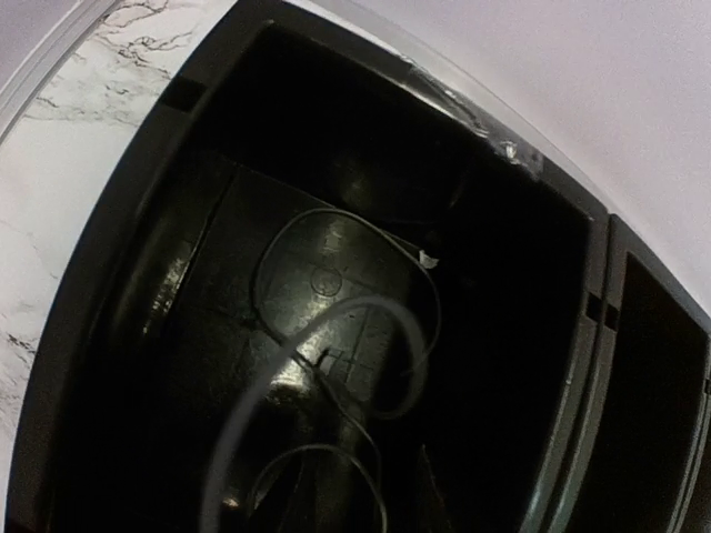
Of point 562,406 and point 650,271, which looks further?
point 650,271

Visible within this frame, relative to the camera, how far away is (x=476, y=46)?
19.1 centimetres

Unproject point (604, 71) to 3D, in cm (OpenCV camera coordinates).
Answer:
(14.0, -11.7, 16.3)

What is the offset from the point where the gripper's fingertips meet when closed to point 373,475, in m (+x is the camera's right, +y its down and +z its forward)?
(0.004, 0.031, 0.048)

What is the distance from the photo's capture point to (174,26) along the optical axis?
0.444 feet

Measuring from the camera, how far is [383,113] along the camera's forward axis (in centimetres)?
8.9

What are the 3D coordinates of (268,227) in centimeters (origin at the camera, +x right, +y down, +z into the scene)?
(-3.6, -1.8, 13.9)

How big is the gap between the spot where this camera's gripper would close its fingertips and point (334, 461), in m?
0.05

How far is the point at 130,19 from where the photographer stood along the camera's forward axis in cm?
12.7

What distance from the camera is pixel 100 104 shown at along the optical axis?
0.12 metres

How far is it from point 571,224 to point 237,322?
4.58 inches

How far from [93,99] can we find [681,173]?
348 millimetres

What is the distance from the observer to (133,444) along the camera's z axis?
10.8 centimetres

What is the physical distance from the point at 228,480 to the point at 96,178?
0.416 ft

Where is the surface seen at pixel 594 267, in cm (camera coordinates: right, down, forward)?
(6.7, -0.2, 9.4)

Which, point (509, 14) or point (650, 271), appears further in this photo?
point (509, 14)

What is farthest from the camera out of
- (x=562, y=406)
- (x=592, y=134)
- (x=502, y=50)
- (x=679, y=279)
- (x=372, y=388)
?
(x=679, y=279)

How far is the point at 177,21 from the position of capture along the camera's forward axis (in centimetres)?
13.6

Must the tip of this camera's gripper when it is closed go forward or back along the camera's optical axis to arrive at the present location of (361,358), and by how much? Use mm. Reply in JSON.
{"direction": "forward", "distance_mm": 53}

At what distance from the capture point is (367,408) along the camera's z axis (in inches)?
5.67

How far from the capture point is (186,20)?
0.14 meters

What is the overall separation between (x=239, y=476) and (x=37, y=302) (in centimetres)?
10.2

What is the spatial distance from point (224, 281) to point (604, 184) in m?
0.27

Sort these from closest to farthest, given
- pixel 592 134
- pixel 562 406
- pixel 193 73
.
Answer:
pixel 193 73 < pixel 562 406 < pixel 592 134

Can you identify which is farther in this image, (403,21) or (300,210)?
(403,21)

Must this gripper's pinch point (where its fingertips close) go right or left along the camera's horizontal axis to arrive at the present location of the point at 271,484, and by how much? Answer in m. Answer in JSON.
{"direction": "left", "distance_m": 0.021}

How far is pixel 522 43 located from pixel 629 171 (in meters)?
0.13
